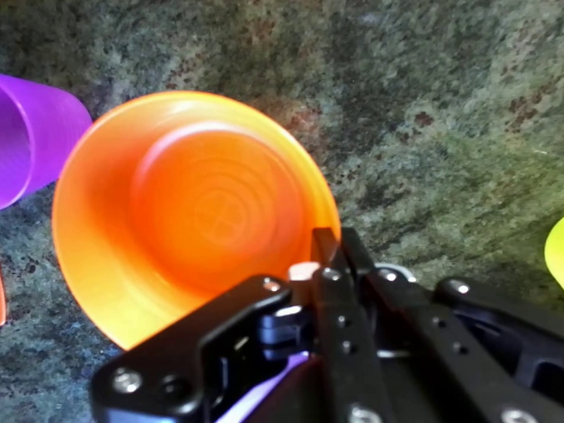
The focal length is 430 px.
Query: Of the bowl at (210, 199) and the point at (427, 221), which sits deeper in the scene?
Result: the point at (427, 221)
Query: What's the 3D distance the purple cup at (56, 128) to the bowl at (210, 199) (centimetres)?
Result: about 10.7 cm
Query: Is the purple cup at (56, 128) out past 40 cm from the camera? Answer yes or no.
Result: no
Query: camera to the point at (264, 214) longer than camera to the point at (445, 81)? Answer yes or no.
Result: no
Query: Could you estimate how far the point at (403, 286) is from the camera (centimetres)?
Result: about 12.4 cm
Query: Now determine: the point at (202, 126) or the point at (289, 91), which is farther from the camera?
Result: the point at (289, 91)
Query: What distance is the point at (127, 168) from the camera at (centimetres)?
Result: about 19.2 cm
